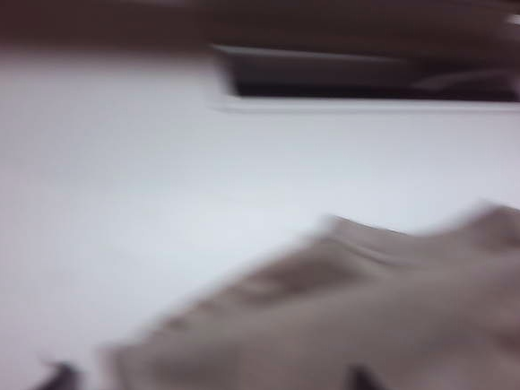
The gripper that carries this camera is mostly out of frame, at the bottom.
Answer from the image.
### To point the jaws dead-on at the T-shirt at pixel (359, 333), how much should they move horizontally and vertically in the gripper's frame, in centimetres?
7 cm to the right, 10 cm down

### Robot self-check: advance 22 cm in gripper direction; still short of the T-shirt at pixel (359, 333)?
no

